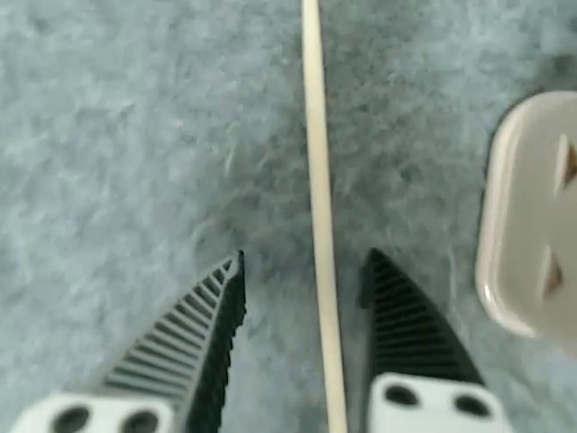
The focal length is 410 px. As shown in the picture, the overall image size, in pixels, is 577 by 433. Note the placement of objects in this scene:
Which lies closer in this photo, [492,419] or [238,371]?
[492,419]

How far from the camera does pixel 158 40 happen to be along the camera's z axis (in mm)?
140

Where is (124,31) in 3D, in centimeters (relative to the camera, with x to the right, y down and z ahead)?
(-5.5, -6.4, 13.9)

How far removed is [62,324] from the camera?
14.8 cm

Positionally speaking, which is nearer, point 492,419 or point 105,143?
point 492,419

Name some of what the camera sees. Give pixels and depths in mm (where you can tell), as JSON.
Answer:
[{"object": "chopstick", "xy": [318, 208], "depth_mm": 146}, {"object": "basket", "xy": [533, 225]}]

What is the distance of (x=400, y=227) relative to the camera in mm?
150

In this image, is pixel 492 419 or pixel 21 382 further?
pixel 21 382

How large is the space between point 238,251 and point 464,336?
0.09 meters

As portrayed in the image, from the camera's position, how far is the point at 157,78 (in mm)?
141

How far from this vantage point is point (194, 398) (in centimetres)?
8.0

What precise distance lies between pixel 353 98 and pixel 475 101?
4.4 cm

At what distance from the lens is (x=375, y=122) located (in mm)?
147

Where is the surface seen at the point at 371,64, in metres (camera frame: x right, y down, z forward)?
(0.030, -0.054, 0.145)

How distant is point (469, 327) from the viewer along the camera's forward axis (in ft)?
0.51

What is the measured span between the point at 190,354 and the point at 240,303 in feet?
0.11

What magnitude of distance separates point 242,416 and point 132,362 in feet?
0.26

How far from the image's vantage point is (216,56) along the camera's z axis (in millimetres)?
141
